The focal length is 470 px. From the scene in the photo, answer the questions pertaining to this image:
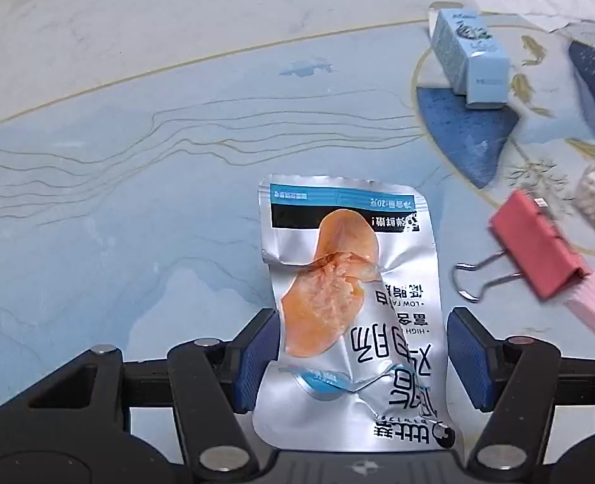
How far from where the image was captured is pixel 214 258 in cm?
22.3

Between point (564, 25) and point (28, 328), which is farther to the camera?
point (564, 25)

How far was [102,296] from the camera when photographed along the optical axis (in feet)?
0.697

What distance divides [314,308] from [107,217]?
5.52 inches

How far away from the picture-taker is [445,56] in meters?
0.300

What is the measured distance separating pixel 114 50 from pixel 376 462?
36.2cm

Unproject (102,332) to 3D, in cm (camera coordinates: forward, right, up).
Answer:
(20.1, -9.0, -4.2)

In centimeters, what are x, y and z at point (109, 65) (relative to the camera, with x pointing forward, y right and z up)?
(32.1, -14.6, 12.9)

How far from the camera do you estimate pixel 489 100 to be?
27.4cm

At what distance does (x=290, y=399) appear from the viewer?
0.458 ft

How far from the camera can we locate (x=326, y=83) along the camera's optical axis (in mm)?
299

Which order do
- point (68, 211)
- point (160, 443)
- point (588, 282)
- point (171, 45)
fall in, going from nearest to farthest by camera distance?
point (160, 443) → point (588, 282) → point (68, 211) → point (171, 45)

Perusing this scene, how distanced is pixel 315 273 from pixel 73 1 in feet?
1.362

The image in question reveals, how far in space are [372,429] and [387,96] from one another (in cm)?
22.0

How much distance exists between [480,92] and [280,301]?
0.200m

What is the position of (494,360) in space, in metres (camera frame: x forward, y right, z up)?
(0.100, 0.044, -0.028)

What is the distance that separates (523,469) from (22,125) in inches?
13.51

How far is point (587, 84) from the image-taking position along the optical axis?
30.3 centimetres

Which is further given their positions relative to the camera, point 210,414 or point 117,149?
point 117,149

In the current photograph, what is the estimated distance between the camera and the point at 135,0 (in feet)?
1.260

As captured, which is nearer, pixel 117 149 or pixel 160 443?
pixel 160 443

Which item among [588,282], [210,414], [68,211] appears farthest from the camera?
[68,211]

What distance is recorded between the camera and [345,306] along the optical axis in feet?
0.499
